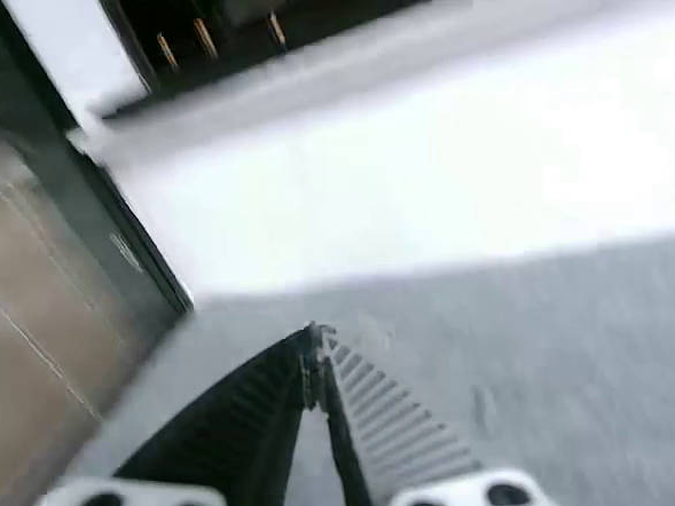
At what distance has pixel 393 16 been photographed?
0.45m

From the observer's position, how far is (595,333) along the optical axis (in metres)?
0.42

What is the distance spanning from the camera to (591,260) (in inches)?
19.61

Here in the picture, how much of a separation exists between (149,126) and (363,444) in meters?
0.52

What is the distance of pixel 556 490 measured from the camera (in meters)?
0.32

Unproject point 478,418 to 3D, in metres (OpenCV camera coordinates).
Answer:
(0.107, 0.125, 0.391)

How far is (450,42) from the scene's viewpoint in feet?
1.46

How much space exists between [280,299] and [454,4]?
383 mm

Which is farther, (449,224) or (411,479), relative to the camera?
(449,224)

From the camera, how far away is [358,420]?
0.09m

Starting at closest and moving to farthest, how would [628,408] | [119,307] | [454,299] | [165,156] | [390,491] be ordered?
[390,491] < [628,408] < [454,299] < [165,156] < [119,307]

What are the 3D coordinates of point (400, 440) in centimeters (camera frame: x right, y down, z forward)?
(1.1, 3.2, 8.9)

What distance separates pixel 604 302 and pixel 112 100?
529 millimetres

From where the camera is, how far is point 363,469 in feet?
0.27

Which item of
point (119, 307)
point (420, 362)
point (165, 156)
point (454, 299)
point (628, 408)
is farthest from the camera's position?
point (119, 307)

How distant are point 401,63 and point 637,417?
33.6cm

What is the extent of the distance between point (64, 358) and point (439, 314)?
0.42m

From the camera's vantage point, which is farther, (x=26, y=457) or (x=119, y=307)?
(x=119, y=307)

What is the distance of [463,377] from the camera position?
0.43 m

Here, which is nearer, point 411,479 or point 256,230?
point 411,479

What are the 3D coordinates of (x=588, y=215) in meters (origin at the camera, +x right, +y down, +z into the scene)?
(0.244, -0.036, 0.504)

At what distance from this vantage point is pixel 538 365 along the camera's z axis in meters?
0.41

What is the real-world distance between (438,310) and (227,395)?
17.04 inches
